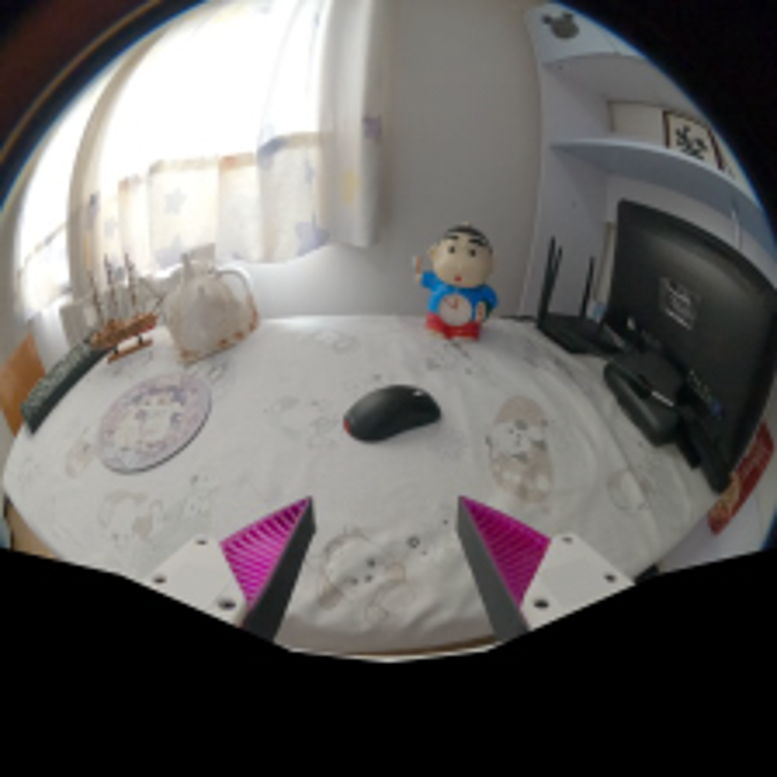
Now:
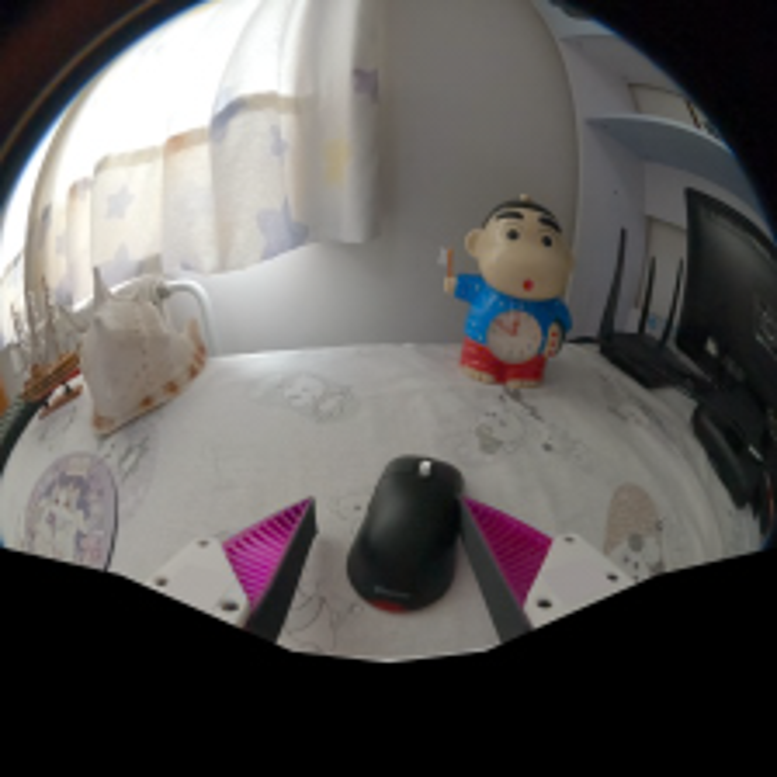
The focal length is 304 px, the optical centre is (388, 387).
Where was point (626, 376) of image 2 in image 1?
[553, 343]
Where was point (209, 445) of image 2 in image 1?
[273, 363]
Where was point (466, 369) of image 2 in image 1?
[428, 330]
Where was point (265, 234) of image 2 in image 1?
[300, 238]
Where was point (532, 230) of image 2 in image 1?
[463, 247]
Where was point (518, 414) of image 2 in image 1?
[454, 354]
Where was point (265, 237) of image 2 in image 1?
[300, 240]
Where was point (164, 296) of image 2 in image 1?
[219, 276]
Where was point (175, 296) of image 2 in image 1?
[225, 277]
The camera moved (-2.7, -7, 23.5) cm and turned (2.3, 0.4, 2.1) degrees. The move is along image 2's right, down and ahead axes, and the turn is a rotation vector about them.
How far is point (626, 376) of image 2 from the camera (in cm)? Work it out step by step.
In image 1: (553, 343)
Lens distortion: too large to triangulate
Depth by eye ≈ 38.8 cm
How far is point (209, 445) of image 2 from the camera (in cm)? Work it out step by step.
In image 1: (273, 363)
Lens distortion: too large to triangulate
Depth by eye ≈ 25.4 cm
